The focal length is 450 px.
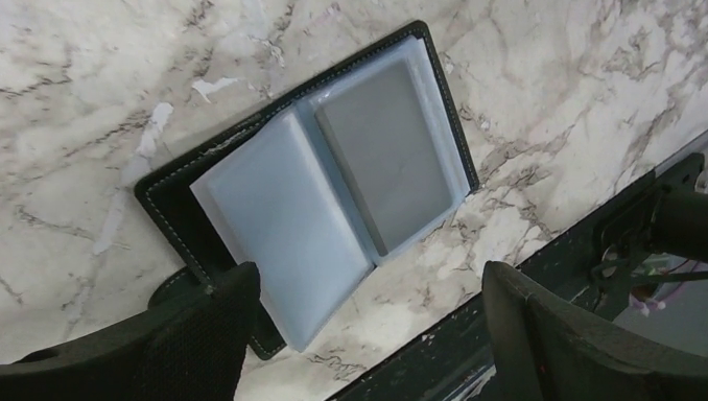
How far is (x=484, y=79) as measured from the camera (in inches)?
10.57

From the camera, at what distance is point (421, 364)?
29.0 cm

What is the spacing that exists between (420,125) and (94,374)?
0.625 ft

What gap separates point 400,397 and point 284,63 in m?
0.212

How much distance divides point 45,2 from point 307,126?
9.8cm

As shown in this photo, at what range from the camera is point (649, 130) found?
38.9 centimetres

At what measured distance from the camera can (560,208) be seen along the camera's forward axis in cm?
33.7

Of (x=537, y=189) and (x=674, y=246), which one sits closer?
(x=537, y=189)

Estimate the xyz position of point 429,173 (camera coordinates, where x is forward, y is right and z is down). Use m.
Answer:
(0.242, 0.041, -0.014)

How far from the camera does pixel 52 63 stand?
16.2 centimetres

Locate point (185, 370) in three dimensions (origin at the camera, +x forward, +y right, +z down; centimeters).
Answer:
(9.6, -3.5, 3.5)

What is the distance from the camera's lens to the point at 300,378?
241 mm

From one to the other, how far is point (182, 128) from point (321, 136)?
5.7cm

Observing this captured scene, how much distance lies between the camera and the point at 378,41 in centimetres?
22.4

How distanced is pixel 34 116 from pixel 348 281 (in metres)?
0.144

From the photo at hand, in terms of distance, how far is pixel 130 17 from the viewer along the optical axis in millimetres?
171

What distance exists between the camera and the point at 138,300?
0.626ft

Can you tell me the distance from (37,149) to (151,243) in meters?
0.051

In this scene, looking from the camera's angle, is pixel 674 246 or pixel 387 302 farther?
pixel 674 246

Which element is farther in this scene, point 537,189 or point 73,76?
point 537,189

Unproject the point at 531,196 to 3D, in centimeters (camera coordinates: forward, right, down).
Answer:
(31.5, 12.7, -0.3)

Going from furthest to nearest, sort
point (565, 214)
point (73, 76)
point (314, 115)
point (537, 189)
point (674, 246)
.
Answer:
point (674, 246), point (565, 214), point (537, 189), point (314, 115), point (73, 76)

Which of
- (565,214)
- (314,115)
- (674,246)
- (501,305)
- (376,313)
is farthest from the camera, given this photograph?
(674,246)
